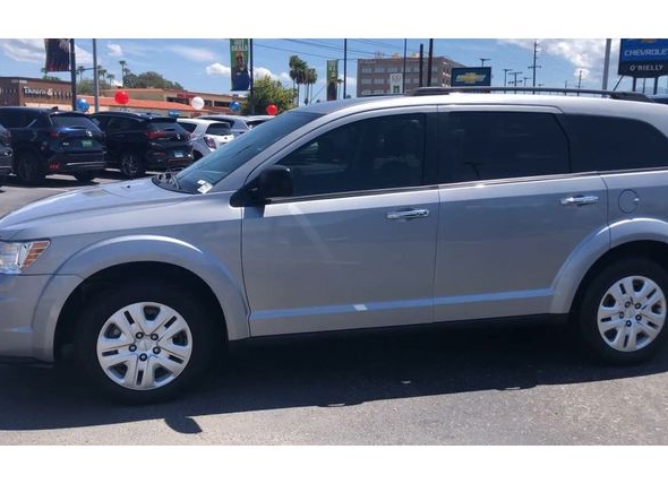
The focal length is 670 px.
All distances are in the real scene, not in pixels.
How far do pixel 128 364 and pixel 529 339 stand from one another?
122 inches

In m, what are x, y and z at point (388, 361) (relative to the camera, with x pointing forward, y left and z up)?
(4.85, -0.40, -0.80)

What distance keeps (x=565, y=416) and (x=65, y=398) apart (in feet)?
9.99

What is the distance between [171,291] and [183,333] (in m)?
0.27

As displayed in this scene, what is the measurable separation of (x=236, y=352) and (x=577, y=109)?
9.43ft

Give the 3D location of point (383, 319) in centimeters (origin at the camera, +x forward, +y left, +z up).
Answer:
(428, -31, -44)

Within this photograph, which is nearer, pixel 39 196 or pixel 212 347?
pixel 212 347

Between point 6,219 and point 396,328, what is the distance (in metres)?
2.53

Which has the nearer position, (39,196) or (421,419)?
(421,419)

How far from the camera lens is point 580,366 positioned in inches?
188

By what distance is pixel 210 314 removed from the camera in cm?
409

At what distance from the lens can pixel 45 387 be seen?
14.2 feet

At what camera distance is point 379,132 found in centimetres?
435

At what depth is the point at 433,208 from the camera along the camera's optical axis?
4.24m

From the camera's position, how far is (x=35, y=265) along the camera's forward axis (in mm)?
3774

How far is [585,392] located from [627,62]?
25.3 meters

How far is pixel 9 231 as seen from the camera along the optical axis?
3883 mm

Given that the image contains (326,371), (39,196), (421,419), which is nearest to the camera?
(421,419)

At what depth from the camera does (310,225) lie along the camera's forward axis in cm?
408

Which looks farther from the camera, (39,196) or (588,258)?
(39,196)

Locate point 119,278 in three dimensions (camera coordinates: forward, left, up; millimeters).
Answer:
(3962, 1272, -168)

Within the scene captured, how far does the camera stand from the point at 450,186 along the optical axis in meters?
4.34

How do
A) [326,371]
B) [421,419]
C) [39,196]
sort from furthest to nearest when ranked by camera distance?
[39,196] > [326,371] > [421,419]
